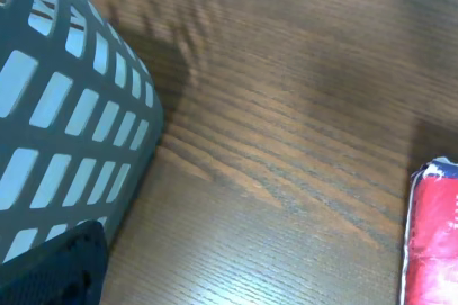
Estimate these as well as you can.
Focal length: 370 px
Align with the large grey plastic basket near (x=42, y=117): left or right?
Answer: Left.
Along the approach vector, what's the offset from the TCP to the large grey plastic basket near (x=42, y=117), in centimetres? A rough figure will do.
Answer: Around 6 centimetres.
